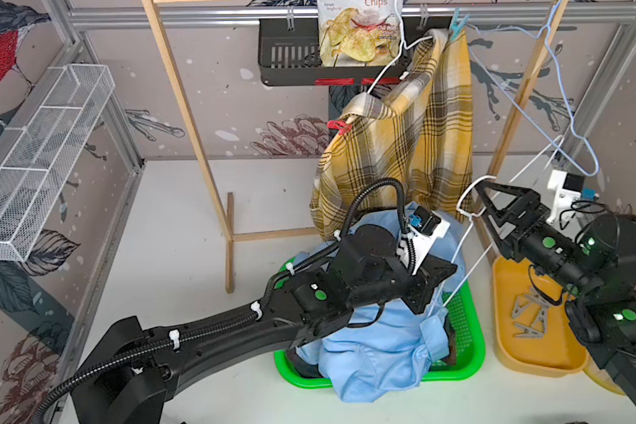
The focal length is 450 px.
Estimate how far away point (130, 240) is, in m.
1.08
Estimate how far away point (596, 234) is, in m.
0.53
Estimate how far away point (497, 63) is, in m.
1.11
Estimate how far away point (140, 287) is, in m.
0.99
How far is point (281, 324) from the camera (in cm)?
52.6
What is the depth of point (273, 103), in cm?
114.5
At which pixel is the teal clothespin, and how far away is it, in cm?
(458, 25), 79.5 cm
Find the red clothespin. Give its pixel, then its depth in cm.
(343, 129), 69.3 cm
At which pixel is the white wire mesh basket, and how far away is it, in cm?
(0, 231), 69.8 cm
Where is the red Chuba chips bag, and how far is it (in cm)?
(354, 31), 87.3 cm
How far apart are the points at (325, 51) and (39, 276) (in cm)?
72.1
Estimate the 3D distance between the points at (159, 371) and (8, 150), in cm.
54.3
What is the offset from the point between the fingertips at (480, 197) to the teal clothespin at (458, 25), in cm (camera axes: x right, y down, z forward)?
-0.9, -30.5, 8.8
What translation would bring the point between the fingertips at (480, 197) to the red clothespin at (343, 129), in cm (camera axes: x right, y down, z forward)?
-21.6, -10.5, -1.4
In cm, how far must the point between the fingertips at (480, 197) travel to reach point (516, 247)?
10.7
